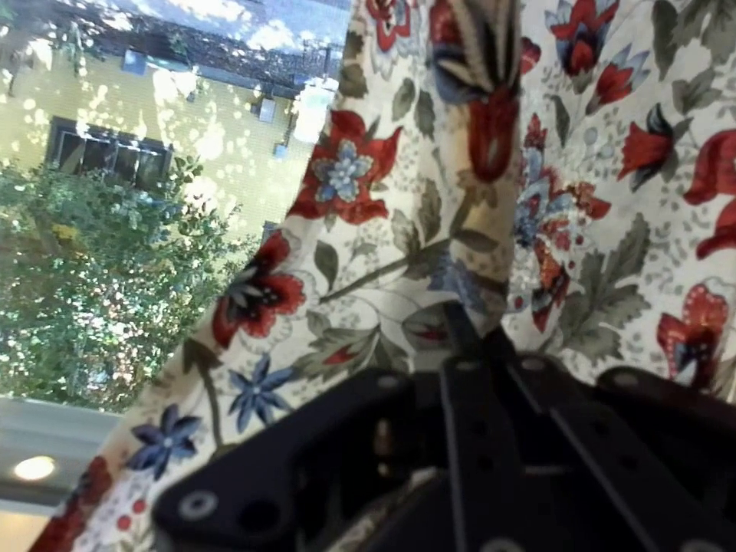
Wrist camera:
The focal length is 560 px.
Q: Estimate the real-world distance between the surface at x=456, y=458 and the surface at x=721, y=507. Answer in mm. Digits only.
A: 54
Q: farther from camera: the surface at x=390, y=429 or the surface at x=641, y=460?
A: surface at x=390, y=429
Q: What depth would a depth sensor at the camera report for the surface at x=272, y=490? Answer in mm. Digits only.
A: 89
